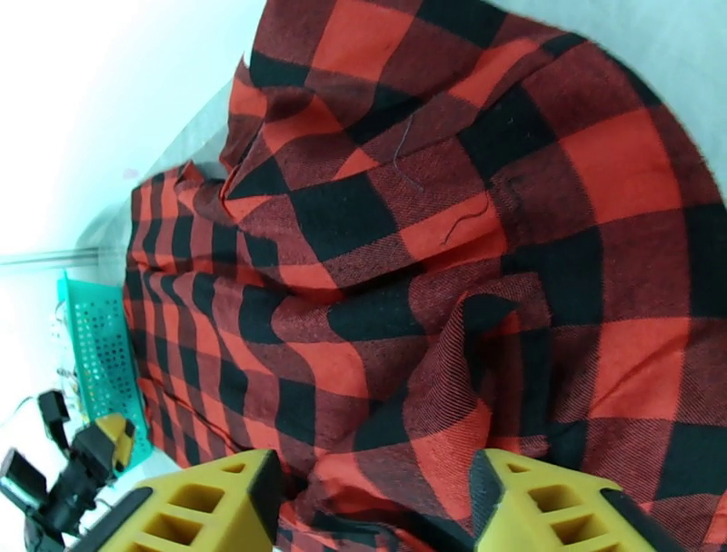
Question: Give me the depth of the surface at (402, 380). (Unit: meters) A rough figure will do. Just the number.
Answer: 0.18

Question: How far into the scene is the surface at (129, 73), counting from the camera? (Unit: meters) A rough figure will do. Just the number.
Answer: 0.21

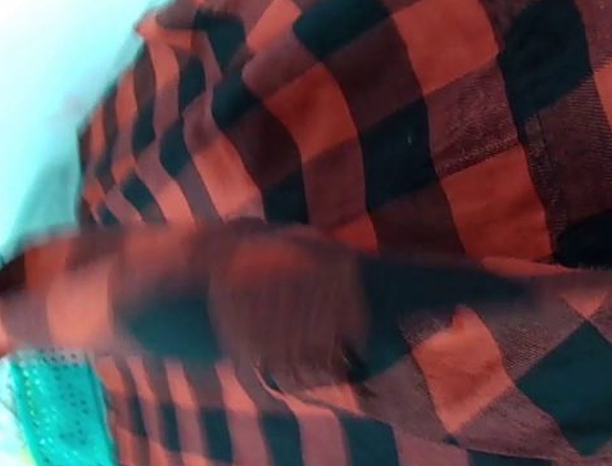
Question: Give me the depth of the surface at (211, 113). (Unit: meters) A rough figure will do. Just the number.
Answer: 0.29

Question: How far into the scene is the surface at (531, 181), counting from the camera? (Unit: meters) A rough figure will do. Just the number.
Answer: 0.17

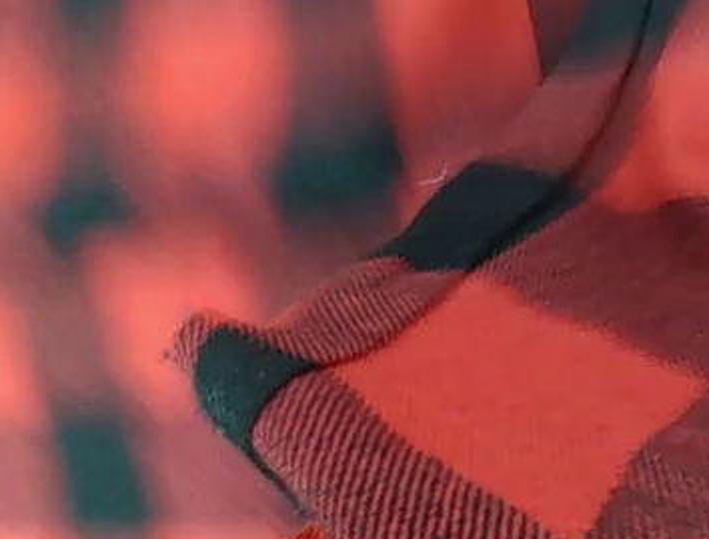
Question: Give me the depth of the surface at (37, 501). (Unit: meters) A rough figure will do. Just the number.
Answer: 0.24

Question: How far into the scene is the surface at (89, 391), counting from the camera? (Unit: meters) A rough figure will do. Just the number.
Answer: 0.23

